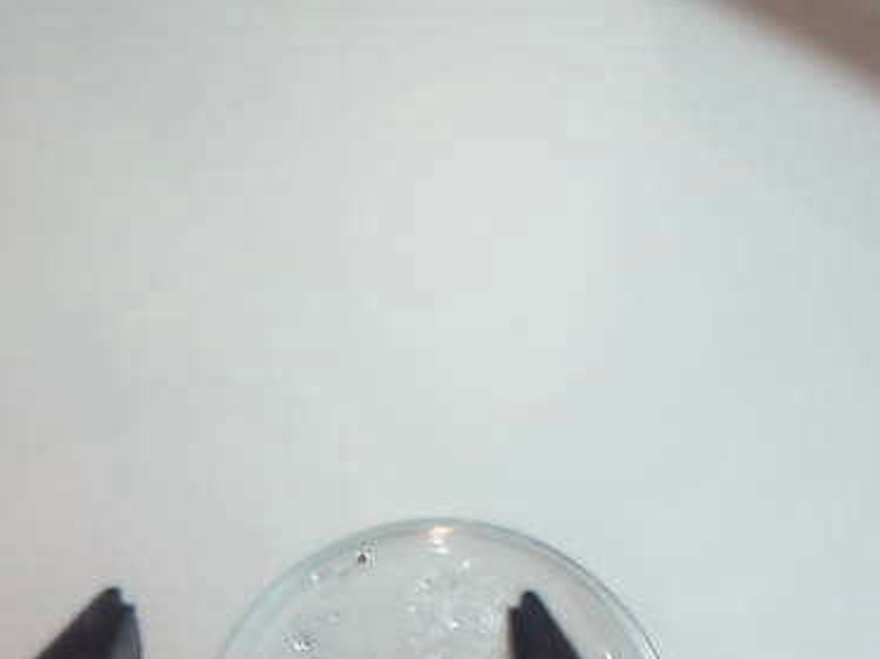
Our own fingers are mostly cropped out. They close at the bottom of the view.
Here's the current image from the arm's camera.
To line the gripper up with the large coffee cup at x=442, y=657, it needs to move 1.0cm to the right.
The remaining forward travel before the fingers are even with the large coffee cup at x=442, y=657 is 7.8cm.
